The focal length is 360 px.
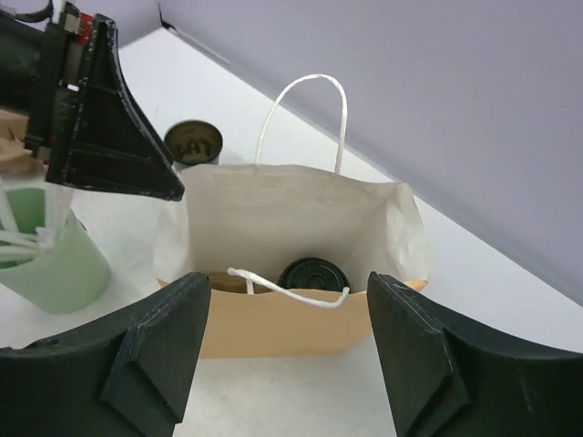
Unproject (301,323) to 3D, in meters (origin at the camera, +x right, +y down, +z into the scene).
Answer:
(0.012, 0.103, 0.348)

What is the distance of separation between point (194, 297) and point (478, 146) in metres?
0.58

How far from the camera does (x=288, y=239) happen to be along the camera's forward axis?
0.44 metres

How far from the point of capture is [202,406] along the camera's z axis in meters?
0.46

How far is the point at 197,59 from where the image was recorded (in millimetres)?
798

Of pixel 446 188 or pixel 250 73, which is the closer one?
pixel 446 188

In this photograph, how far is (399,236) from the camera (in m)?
0.35

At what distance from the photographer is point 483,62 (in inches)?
19.20

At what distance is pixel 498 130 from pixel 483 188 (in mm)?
115

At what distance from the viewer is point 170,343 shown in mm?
104

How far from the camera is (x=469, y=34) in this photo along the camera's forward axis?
1.561 feet

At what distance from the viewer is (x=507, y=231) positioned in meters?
0.64

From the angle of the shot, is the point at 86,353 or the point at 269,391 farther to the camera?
the point at 269,391

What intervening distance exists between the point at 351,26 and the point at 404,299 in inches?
22.86

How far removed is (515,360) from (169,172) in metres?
0.24

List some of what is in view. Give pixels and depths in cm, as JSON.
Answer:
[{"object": "small black takeout coffee cup", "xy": [312, 272], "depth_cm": 44.0}]

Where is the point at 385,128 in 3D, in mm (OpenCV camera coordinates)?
(179, -165, 668)

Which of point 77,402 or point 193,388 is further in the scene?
point 193,388
